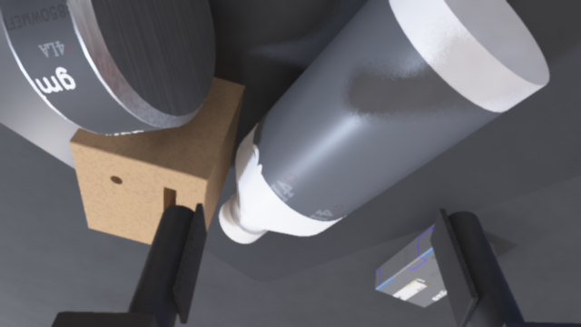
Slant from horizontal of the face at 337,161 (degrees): 14
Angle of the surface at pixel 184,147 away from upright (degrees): 0
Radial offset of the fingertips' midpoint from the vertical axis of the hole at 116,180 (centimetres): 10.6
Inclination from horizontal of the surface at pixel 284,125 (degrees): 63
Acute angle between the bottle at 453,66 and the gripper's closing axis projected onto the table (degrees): 57
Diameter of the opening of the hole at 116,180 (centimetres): 0.6
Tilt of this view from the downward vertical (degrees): 48
